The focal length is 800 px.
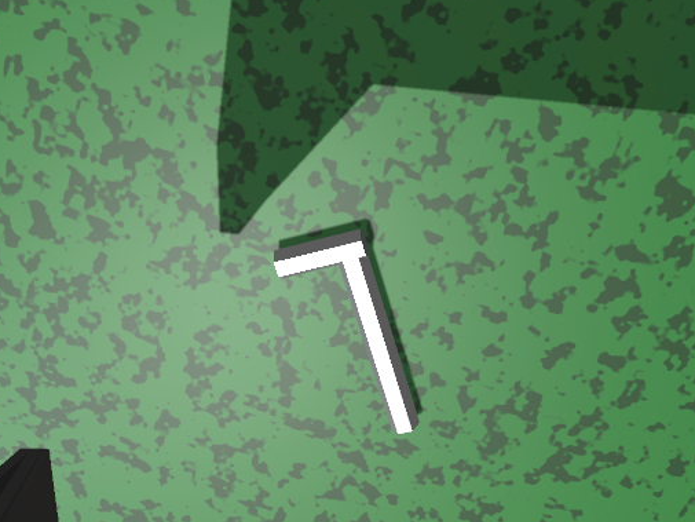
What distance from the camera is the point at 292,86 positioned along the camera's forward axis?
0.149m

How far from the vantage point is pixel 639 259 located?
0.156 metres

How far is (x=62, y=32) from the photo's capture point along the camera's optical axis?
0.490 feet

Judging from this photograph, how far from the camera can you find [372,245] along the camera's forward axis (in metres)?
0.160

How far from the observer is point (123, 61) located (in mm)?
150

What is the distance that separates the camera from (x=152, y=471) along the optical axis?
18.6 cm

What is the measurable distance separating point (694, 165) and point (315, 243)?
0.072 metres

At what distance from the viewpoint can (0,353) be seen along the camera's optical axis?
0.178 meters

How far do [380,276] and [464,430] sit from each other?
40 mm

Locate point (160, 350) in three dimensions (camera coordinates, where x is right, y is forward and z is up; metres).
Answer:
(-0.040, 0.174, -0.019)

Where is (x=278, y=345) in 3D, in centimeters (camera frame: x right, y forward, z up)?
(-1.5, 17.0, -1.8)

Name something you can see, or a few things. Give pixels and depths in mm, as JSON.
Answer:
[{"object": "hex key", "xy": [365, 311], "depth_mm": 159}]

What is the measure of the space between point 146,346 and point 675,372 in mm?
110

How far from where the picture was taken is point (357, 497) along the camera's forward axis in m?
0.183
